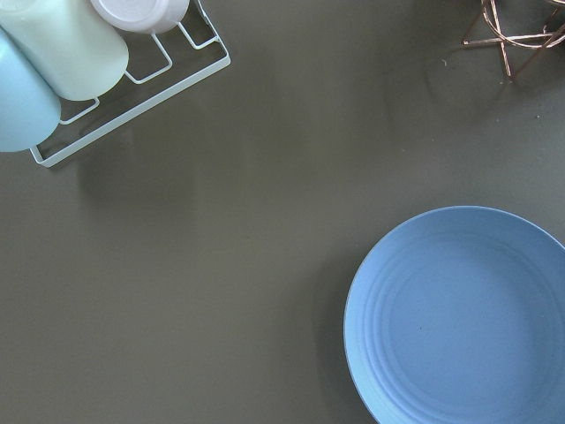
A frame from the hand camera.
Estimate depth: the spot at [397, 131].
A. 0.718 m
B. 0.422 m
B.
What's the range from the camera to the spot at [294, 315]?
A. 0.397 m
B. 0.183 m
A.
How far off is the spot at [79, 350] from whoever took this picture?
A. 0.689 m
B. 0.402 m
B.
